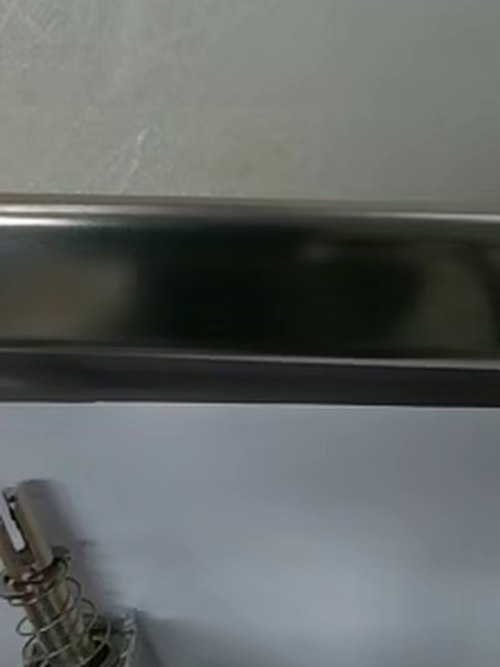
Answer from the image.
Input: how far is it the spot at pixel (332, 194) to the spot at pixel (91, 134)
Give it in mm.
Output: It comes to 27 mm.
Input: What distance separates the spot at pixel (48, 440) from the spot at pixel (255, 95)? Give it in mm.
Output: Around 46 mm, point to point.
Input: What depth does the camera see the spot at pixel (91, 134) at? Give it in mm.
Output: About 96 mm from the camera.
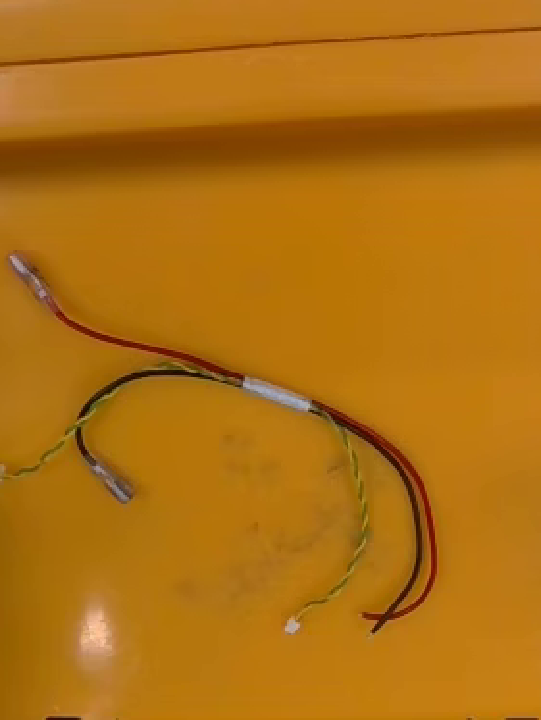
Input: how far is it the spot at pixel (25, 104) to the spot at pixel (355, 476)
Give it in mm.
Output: It comes to 159 mm.
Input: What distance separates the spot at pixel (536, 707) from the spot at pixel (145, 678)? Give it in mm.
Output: Around 154 mm, point to point.
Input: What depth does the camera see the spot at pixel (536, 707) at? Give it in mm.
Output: About 292 mm from the camera.
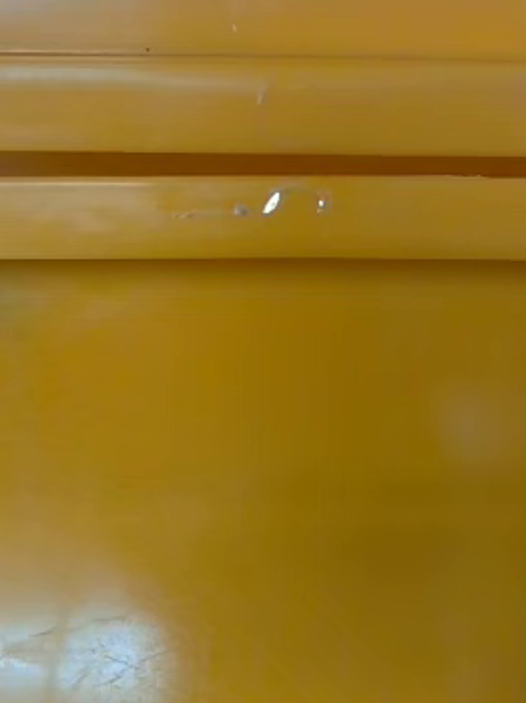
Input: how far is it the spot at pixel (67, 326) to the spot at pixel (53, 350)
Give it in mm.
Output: It comes to 8 mm.
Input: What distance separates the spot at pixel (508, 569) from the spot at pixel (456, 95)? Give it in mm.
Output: Around 157 mm, point to point.
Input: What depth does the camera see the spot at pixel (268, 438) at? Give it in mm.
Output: About 228 mm from the camera.
